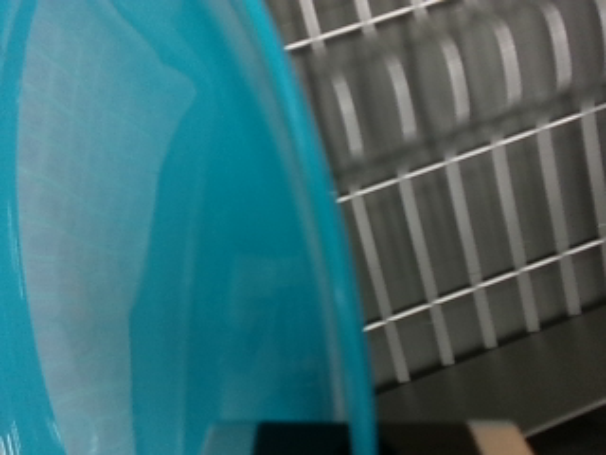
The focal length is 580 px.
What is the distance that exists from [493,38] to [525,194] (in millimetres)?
99

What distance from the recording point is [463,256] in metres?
0.38

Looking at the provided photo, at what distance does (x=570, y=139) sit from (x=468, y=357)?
0.509ft

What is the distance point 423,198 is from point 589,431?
0.565 feet

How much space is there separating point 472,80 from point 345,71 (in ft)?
0.26

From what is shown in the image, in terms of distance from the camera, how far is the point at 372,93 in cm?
35.3

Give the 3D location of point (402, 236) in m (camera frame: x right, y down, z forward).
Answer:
(0.057, 0.006, 0.371)

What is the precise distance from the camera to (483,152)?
366mm

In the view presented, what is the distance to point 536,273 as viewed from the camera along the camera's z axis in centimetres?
38.5

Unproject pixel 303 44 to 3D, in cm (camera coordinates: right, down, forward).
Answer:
(-0.5, -10.7, 34.1)

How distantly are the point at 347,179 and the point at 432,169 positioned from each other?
5.5 centimetres

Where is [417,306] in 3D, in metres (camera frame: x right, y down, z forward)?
(0.068, 0.052, 0.376)

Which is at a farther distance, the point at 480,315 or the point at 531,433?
the point at 480,315

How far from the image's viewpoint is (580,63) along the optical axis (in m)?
0.36

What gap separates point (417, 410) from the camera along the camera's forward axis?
0.36m

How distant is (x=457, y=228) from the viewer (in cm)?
37.3

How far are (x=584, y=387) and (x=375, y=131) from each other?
19.9 centimetres

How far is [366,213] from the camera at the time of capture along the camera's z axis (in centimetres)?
36.3

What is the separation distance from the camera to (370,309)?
372 mm

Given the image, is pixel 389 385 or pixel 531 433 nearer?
pixel 531 433
